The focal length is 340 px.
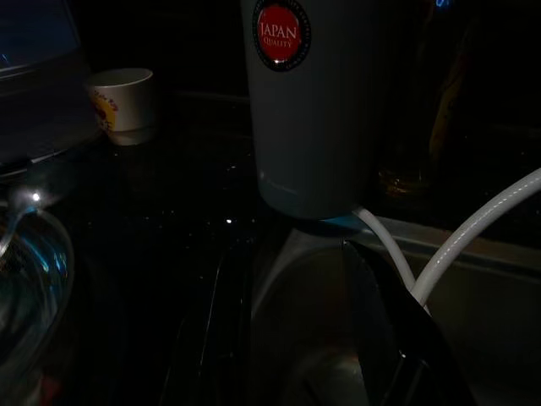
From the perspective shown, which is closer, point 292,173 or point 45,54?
point 292,173

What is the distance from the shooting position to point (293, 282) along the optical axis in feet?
1.04

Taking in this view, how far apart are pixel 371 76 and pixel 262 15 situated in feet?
0.28

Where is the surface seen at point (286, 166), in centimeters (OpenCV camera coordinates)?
(1.5, -2.1, 29.0)

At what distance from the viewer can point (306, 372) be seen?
0.37 metres

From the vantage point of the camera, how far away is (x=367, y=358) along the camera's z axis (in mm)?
75

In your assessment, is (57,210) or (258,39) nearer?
(258,39)

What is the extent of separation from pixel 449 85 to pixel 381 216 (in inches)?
5.05

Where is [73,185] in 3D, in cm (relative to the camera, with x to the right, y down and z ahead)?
(-21.7, -0.6, 37.3)

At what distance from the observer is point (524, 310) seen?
30.4 cm

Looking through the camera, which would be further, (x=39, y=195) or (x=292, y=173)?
(x=39, y=195)

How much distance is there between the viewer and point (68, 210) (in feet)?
1.10

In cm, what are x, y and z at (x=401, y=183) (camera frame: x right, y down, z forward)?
(13.0, -0.8, 33.3)

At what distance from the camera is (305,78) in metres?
0.24

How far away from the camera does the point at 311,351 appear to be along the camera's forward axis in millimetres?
378

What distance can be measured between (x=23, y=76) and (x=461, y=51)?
16.62 inches

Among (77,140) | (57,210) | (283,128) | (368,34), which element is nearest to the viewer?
(368,34)

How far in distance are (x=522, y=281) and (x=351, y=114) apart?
215mm

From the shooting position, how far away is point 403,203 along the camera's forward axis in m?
0.33

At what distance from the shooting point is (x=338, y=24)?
215mm

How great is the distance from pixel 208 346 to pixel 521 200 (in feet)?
0.71

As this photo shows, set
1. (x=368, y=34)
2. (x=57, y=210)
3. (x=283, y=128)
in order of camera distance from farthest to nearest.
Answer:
(x=57, y=210) > (x=283, y=128) > (x=368, y=34)

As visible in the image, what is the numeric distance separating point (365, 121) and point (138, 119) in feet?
0.97
